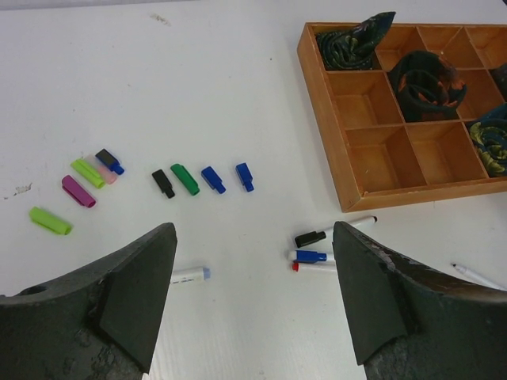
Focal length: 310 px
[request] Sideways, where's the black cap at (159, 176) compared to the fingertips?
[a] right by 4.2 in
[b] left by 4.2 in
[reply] b
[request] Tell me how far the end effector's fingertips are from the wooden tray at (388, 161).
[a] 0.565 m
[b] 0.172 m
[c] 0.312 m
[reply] c
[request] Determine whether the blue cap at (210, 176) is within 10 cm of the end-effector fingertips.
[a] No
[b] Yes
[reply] a
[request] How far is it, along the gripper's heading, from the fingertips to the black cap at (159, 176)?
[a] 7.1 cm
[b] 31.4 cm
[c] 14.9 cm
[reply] c
